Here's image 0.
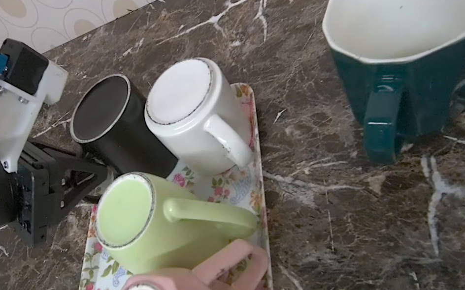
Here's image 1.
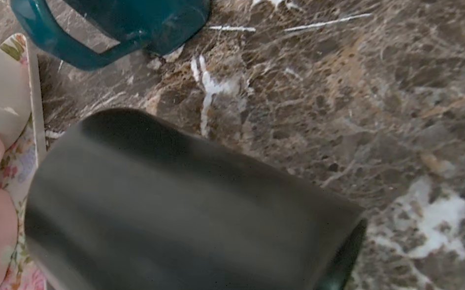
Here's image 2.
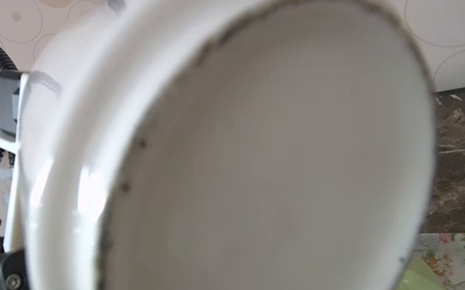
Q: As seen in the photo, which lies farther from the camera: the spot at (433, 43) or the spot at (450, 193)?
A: The spot at (433, 43) is the farther one.
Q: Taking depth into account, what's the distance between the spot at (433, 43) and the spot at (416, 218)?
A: That's roughly 53.7 cm.
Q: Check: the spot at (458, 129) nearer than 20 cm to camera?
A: no
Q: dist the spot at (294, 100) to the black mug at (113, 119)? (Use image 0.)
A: Roughly 18.2 cm.
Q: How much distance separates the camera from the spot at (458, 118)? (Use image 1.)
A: 14.6 cm.
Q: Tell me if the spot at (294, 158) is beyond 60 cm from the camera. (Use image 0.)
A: no
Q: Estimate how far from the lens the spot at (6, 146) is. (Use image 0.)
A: Close to 23.6 cm.
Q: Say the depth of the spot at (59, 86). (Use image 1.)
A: Roughly 24.7 cm.
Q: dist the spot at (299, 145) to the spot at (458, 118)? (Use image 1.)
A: It's about 5.9 cm.
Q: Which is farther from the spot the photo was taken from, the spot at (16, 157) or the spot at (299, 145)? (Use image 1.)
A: The spot at (16, 157) is farther.
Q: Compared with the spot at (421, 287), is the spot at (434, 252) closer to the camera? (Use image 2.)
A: no
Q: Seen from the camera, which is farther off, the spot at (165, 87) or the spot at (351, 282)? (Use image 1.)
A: Probably the spot at (165, 87).
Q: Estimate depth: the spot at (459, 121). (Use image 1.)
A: About 14.6 cm.
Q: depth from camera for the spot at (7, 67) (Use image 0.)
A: 22.6 cm.
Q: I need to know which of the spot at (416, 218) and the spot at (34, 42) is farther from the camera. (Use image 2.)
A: The spot at (34, 42) is further.
